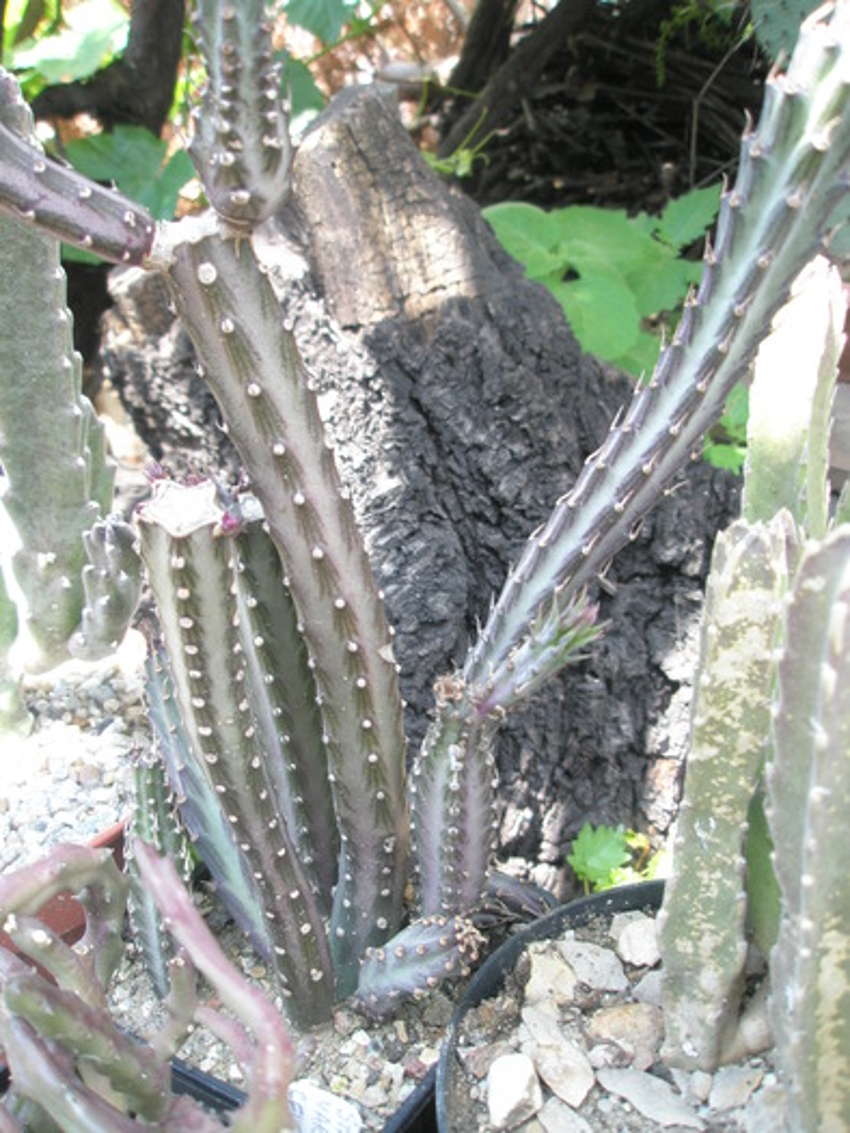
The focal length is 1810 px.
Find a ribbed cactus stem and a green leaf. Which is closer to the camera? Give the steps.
Ribbed cactus stem: pixel (313, 575), depth ~ 32.1 cm
Green leaf: pixel (134, 167), depth ~ 60.4 cm
Comparison: 32.1 < 60.4
Answer: ribbed cactus stem
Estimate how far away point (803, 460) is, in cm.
29.9
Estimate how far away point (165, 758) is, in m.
0.369
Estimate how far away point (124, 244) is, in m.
0.283
